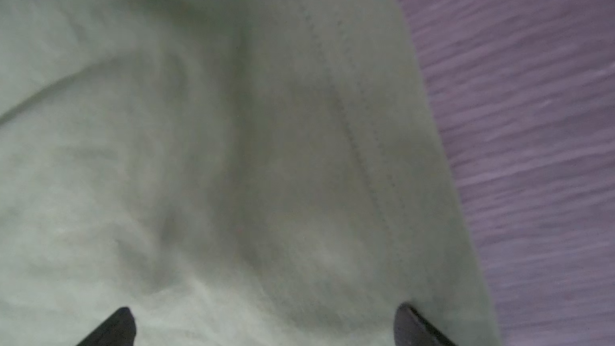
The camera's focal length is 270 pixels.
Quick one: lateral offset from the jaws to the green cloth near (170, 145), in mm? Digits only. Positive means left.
+32
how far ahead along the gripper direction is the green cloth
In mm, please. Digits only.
21
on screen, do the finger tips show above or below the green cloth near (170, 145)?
below
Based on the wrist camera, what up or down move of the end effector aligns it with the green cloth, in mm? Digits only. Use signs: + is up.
+53
